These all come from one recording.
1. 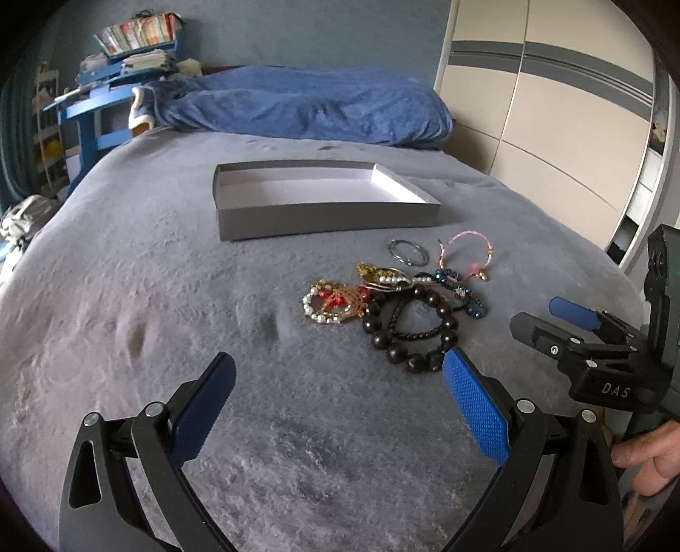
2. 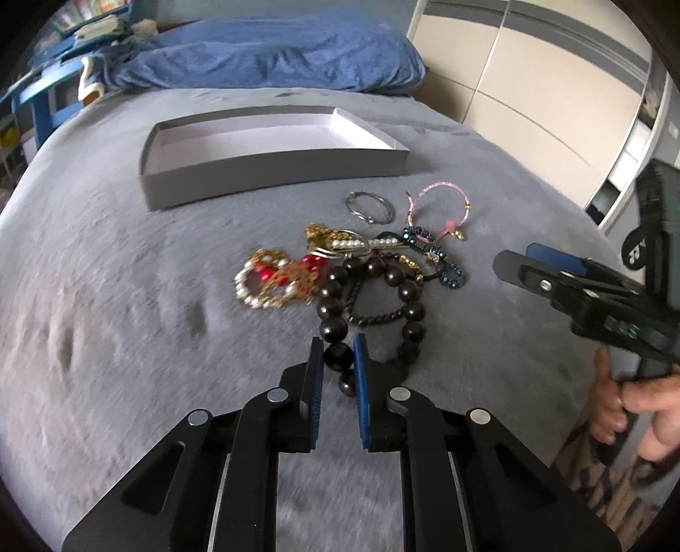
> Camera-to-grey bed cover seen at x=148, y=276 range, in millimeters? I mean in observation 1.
Roughly 195 mm
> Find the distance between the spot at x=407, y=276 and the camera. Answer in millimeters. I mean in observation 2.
Roughly 186 mm
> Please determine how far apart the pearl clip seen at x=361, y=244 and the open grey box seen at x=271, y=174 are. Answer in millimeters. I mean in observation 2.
Roughly 107 mm
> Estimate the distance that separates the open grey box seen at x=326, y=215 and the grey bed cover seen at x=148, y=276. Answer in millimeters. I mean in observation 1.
Roughly 195 mm
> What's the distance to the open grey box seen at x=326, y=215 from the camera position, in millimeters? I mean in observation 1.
Roughly 278 mm
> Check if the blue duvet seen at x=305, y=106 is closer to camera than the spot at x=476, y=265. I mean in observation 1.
No
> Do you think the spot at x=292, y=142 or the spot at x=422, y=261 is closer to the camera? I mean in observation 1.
The spot at x=422, y=261
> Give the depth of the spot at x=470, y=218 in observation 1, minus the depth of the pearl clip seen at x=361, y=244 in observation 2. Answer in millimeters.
226 mm
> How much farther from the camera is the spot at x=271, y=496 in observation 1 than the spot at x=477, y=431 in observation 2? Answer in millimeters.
36 mm
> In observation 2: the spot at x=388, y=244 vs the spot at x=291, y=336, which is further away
The spot at x=388, y=244
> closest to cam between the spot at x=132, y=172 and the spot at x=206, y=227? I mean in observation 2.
The spot at x=206, y=227
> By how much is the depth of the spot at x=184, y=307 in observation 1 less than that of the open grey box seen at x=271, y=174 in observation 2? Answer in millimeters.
41 mm
